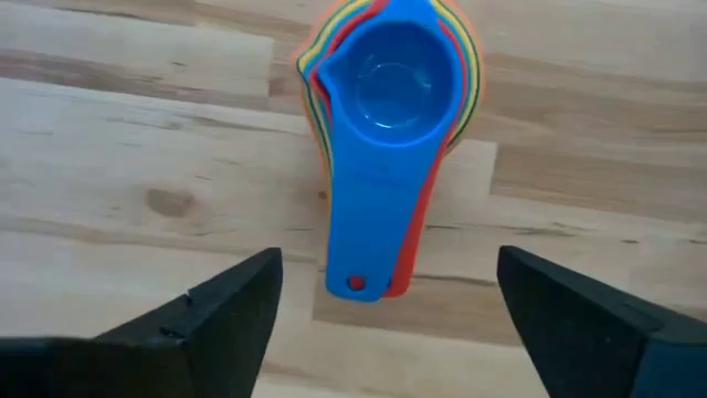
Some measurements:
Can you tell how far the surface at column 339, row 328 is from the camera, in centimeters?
Approximately 24.4 cm.
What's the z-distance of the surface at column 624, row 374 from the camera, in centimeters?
Approximately 6.3 cm.
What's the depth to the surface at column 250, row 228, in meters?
Approximately 0.234 m.
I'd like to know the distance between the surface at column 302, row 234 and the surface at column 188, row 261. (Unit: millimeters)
Approximately 79 mm.
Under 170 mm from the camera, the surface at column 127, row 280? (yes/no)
No.
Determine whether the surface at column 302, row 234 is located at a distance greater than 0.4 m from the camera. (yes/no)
No.
